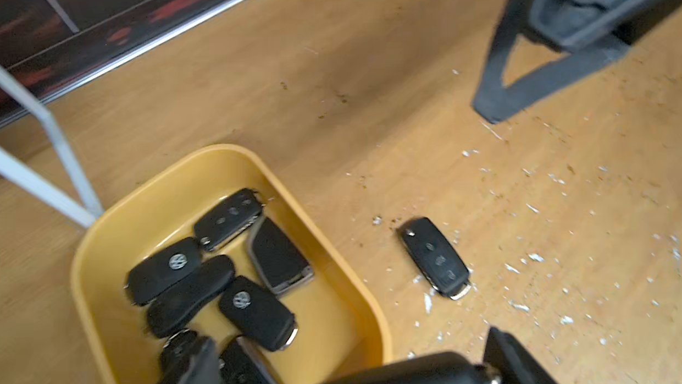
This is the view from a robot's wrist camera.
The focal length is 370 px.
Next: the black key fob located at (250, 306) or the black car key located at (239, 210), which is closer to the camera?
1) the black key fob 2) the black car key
1) the black key fob
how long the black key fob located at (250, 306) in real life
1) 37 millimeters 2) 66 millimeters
2) 66 millimeters
